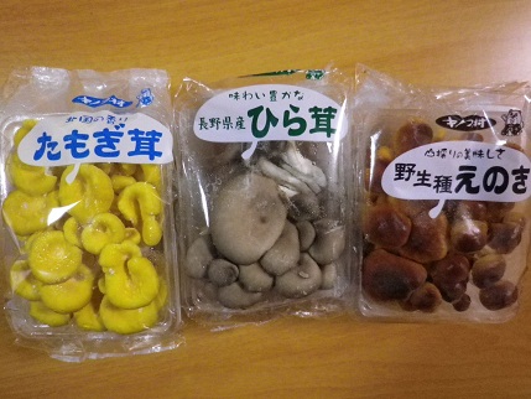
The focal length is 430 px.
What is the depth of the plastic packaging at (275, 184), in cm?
30.2
